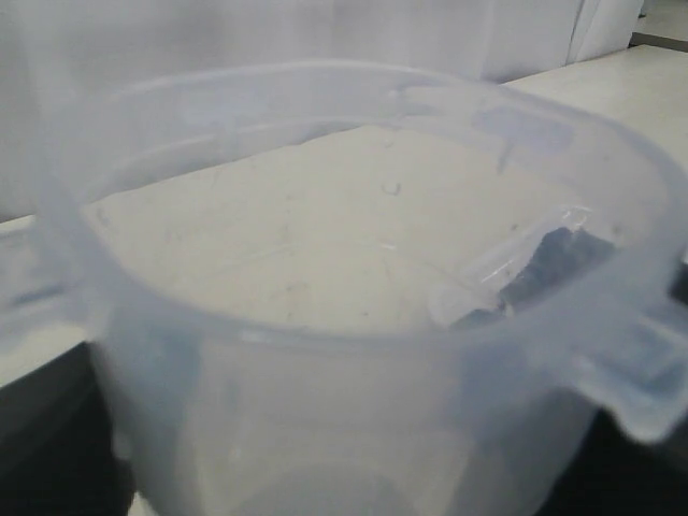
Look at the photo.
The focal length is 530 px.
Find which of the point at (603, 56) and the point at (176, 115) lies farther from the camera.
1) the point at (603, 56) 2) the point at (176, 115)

1)

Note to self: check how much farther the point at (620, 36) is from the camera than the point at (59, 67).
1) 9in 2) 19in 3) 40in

2)

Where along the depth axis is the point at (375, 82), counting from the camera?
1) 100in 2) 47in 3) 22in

3)

